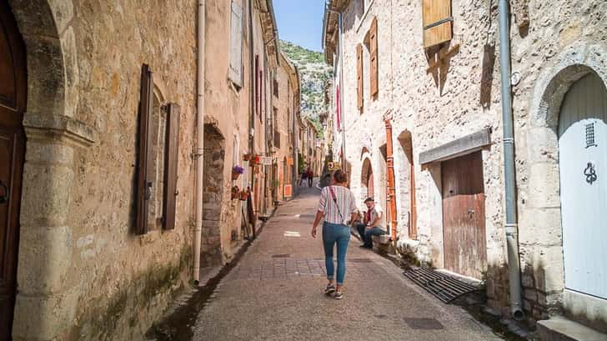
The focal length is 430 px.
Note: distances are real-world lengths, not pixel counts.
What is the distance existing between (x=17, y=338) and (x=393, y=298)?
13.1ft

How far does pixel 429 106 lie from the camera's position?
6754mm

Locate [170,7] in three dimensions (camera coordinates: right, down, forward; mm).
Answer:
(-1431, -1759, 4586)

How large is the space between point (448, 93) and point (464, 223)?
1827 millimetres

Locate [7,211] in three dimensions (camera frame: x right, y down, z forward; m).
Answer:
(-1.46, 0.20, 2.10)

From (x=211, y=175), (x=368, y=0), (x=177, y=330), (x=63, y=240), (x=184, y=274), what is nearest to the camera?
(x=63, y=240)

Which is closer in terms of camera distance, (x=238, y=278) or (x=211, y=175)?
(x=238, y=278)

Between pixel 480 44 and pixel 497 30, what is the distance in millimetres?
457

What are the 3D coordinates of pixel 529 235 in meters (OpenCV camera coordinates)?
(2.17, 0.63, 4.10)

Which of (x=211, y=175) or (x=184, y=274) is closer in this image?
(x=184, y=274)

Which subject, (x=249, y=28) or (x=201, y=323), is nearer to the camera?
(x=201, y=323)

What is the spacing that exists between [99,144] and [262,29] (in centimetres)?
1326

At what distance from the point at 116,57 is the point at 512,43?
3.75 metres

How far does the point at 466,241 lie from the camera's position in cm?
584

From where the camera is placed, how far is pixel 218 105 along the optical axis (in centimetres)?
719

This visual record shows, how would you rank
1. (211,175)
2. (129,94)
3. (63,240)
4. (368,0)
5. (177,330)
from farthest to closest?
1. (368,0)
2. (211,175)
3. (177,330)
4. (129,94)
5. (63,240)

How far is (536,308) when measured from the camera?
3924 mm

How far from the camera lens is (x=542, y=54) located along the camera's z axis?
390cm

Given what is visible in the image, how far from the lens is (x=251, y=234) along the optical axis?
441 inches

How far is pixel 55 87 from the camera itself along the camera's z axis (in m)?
2.21

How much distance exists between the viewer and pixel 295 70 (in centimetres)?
2589

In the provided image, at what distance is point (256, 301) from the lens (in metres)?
4.95

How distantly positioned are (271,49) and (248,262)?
1184 centimetres
